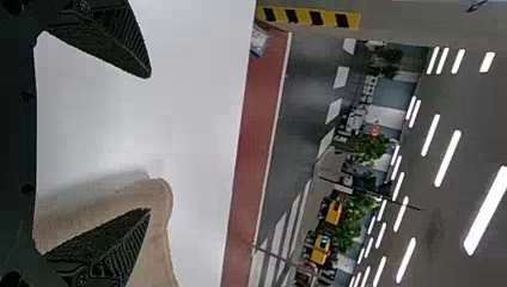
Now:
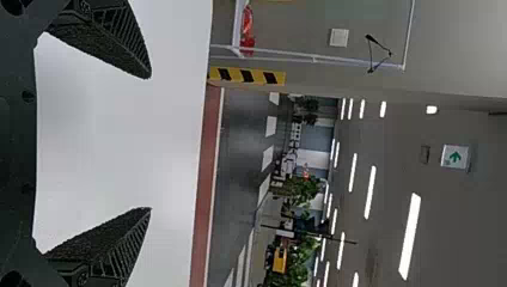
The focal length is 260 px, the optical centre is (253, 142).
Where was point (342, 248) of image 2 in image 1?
[403, 212]
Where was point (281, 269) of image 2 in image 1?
[334, 221]
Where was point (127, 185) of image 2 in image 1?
[170, 109]
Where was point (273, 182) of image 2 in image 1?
[336, 136]
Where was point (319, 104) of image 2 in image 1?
[403, 55]
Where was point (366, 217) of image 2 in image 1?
[437, 184]
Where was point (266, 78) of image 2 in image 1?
[336, 20]
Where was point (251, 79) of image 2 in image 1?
[321, 22]
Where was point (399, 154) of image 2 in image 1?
[496, 119]
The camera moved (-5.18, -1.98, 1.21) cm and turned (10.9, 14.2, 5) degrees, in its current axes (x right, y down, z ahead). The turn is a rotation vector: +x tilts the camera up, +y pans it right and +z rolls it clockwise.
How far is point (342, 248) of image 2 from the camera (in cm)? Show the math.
Match in image 1: (403, 212)
Lens distortion: small
With the camera's turn undone = (403, 212) rotated by (-10.9, -14.2, -5) degrees = (340, 247)
Disparity in x = 340 - 342 = -2 px, too small to triangulate
Depth ≈ 779.5 cm
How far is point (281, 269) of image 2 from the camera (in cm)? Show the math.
Match in image 1: (334, 221)
Lens distortion: small
With the camera's turn undone = (334, 221) rotated by (-10.9, -14.2, -5) degrees = (279, 269)
Disparity in x = 279 - 281 = -2 px, too small to triangulate
Depth ≈ 892.3 cm
